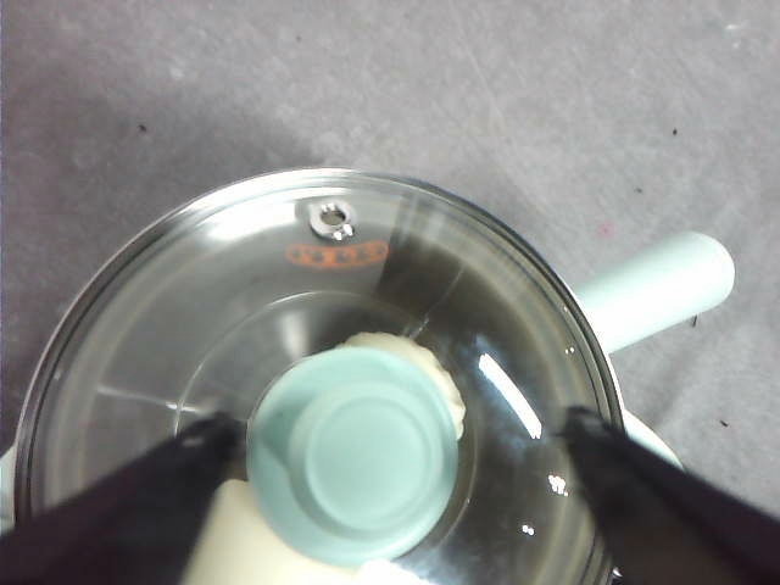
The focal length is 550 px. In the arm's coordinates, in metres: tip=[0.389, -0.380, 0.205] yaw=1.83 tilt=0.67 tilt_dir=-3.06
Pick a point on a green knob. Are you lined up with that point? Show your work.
Green knob: pixel (360, 452)
Spot straight below the gripper: (403, 426)
Gap right in the picture ≈ -0.011 m
Gap up in the picture ≈ -0.005 m
Picture right, in the arm's axes = (cos(yaw), sin(yaw)) = (cos(1.83), sin(1.83)) = (-0.256, 0.967)
Picture up, in the arm's axes = (-sin(yaw), cos(yaw)) = (-0.967, -0.256)
Move = gap right × picture right + gap up × picture up = -0.011 × (-0.256, 0.967) + (-0.005) × (-0.967, -0.256) = (0.008, -0.009) m
New position = tip + move = (0.389, -0.380) + (0.008, -0.009) = (0.397, -0.389) m
Length of the move = √(0.008² + (-0.009)²) = 0.012 m
Lined up (within 0.02 m)? 0.012 < 0.02, so yes
